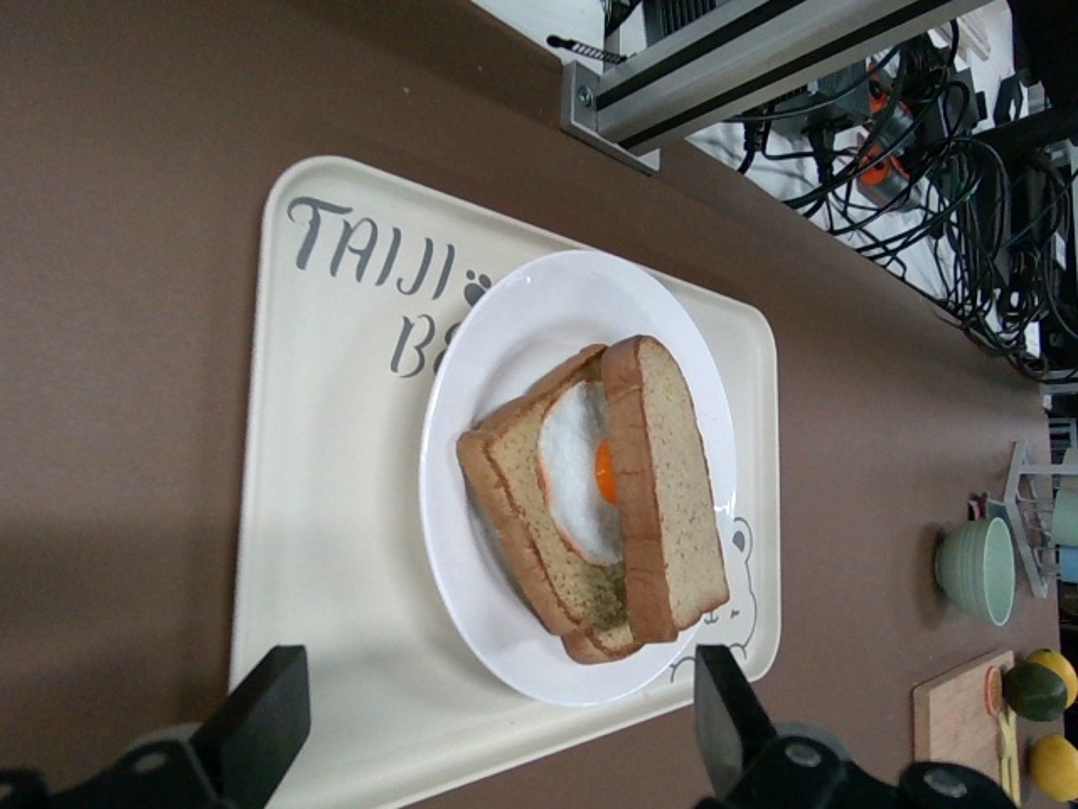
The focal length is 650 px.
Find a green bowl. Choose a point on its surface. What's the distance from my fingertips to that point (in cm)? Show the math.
Where the fingertips would meet: pixel (503, 658), depth: about 16.4 cm
Green bowl: pixel (974, 555), depth: about 70.4 cm
Ahead = object depth - fingertip depth = 70.4 - 16.4 = 54.0 cm
Right of the fingertips: about 47.9 cm
Down from the fingertips: about 9.4 cm
Straight-line distance = sqrt(ahead^2 + right^2 + down^2) = sqrt(54.0^2 + 47.9^2 + 9.4^2) = 72.8 cm
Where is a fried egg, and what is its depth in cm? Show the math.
Position in the image: (575, 455)
Edge pixels: (567, 391), (586, 558)
Size in the image = sqrt((586 - 567)^2 + (558 - 391)^2) = 168 px
True size: about 8.0 cm
Depth = focal length * true size / size in the image = 650 * 8.0 / 168 = 31.0 cm
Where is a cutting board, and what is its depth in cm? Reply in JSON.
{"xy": [955, 728], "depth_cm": 71.2}
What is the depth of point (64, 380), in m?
0.21
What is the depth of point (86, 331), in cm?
21.7
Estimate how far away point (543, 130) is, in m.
0.37
